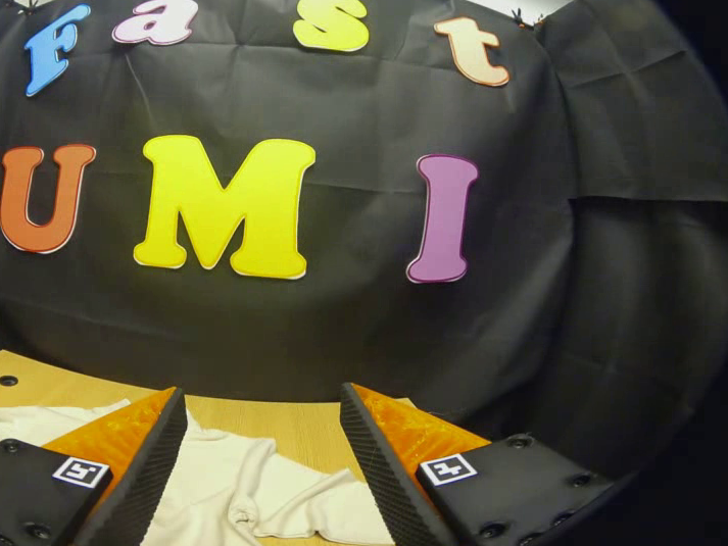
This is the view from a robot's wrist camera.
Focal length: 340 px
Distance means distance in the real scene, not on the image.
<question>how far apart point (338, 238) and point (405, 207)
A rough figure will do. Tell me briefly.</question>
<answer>About 7 inches apart.</answer>
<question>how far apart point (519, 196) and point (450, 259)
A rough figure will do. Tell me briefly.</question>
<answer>About 12 inches apart.</answer>
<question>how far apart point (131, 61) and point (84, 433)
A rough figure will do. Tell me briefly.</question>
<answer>About 36 inches apart.</answer>
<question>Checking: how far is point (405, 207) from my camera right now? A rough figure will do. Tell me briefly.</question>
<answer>Maybe 29 inches.</answer>
